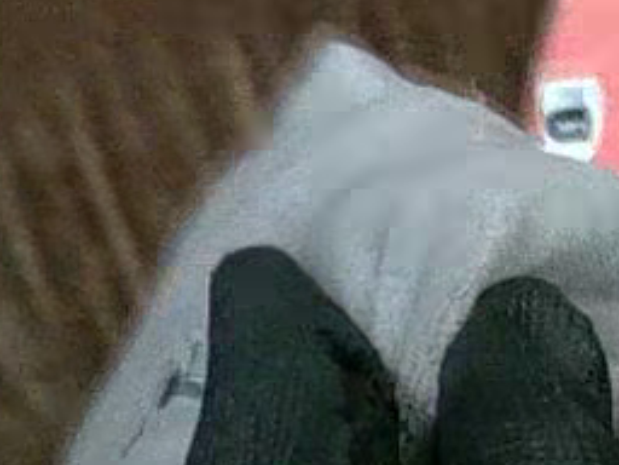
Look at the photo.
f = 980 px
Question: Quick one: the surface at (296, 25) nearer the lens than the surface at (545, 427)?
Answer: nope

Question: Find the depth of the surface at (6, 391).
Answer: 61.2 centimeters

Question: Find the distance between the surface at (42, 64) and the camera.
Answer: 60.4 centimeters

